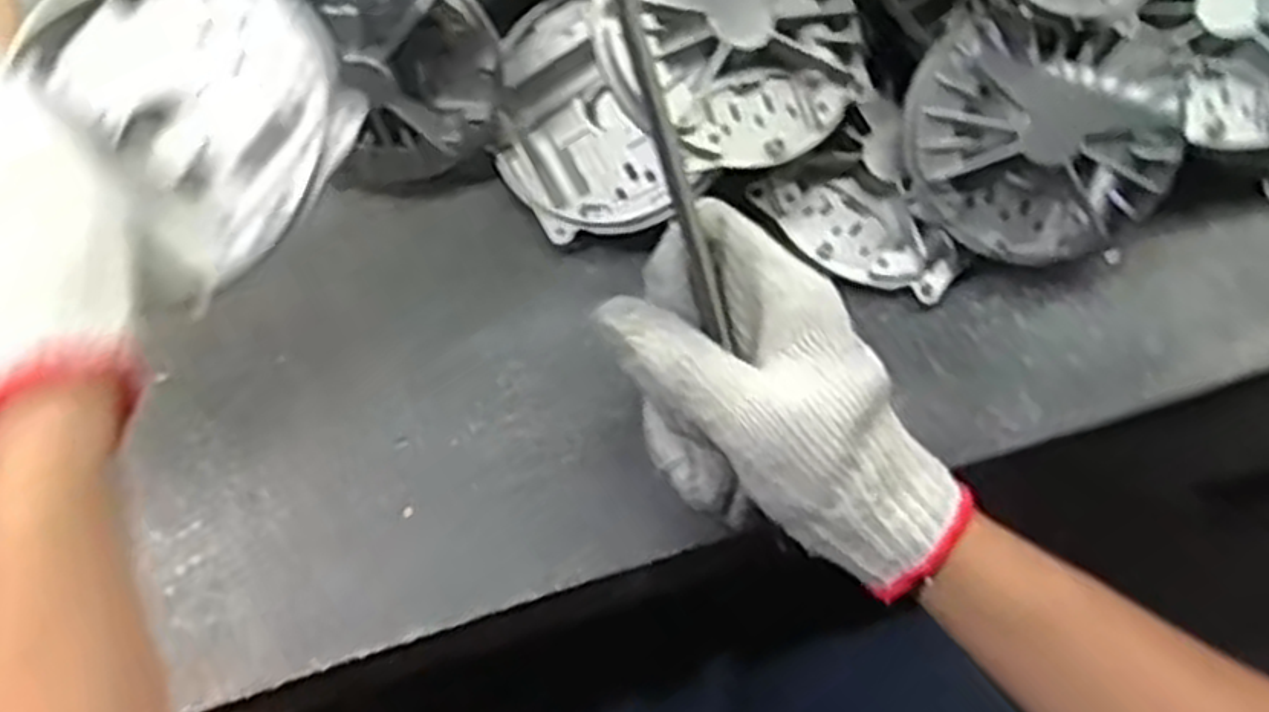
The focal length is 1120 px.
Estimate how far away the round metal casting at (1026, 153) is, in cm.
46.3
